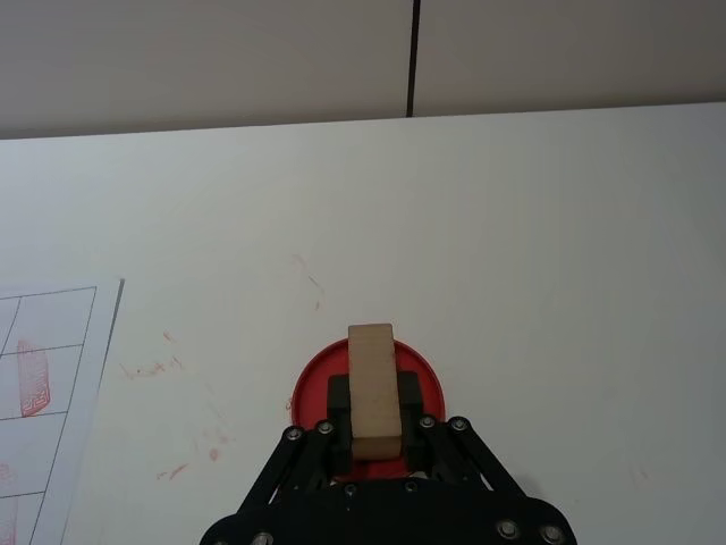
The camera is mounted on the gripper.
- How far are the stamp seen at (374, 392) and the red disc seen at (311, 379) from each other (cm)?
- 4.9 cm
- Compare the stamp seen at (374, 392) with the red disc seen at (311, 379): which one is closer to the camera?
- The stamp
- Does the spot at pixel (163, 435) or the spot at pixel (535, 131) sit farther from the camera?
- The spot at pixel (535, 131)
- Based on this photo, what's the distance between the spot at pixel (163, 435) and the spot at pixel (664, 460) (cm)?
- 21.9 cm
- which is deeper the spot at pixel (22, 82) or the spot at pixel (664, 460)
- The spot at pixel (22, 82)
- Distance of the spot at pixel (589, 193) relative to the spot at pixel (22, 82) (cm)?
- 37.0 cm
